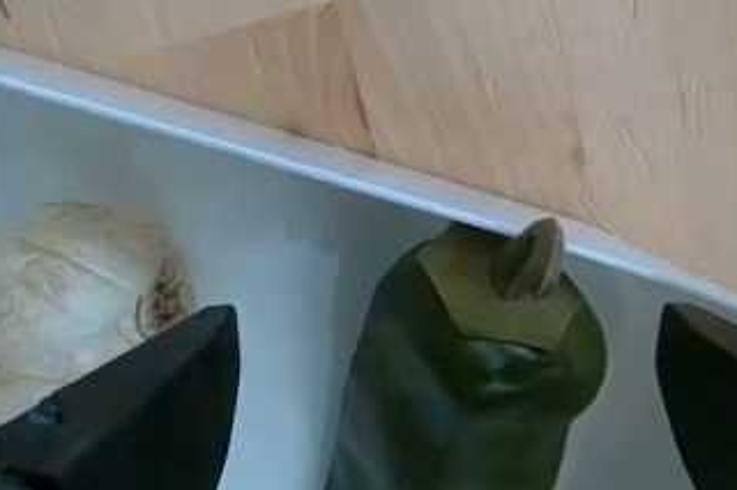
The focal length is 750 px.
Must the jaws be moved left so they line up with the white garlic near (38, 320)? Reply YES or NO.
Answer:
YES
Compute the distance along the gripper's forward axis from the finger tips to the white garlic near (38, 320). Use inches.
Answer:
about 0.5 inches
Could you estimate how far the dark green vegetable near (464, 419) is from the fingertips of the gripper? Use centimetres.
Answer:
about 1.5 centimetres
